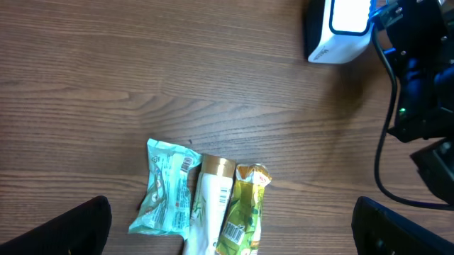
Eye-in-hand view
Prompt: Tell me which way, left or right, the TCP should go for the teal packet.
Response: Left

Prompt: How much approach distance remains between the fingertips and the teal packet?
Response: Approx. 15.4 cm

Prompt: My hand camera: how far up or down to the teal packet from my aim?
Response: Down 16.4 cm

